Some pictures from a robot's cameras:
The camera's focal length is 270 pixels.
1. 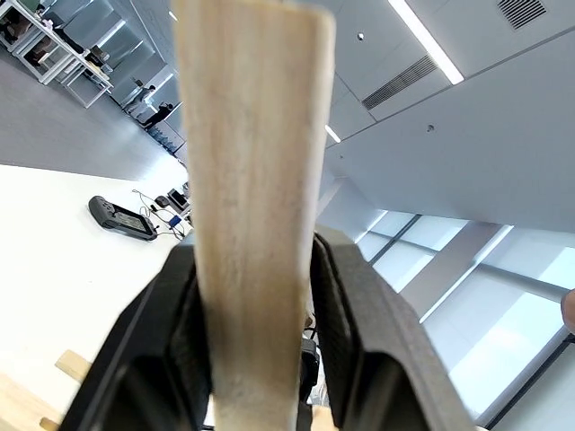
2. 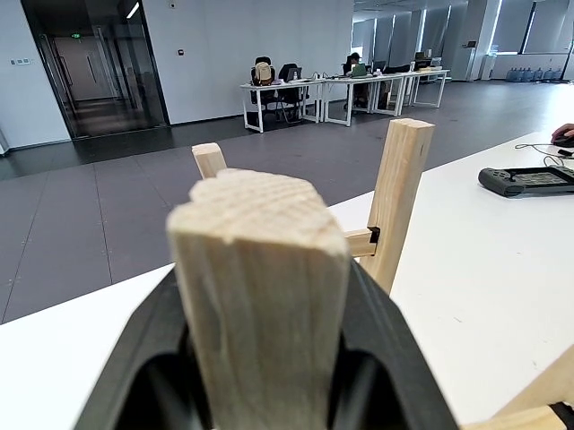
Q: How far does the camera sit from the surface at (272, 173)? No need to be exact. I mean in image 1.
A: Around 58 mm
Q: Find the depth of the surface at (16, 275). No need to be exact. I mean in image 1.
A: Around 378 mm
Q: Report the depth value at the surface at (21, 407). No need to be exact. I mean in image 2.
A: Around 272 mm
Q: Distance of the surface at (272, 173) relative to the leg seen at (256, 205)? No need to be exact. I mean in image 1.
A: Around 8 mm
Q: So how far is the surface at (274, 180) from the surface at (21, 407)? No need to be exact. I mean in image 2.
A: Around 384 mm
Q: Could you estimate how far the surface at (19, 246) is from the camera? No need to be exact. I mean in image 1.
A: Around 421 mm
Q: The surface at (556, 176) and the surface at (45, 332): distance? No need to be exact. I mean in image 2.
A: Around 1089 mm
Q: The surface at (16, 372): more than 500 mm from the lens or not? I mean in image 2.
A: No
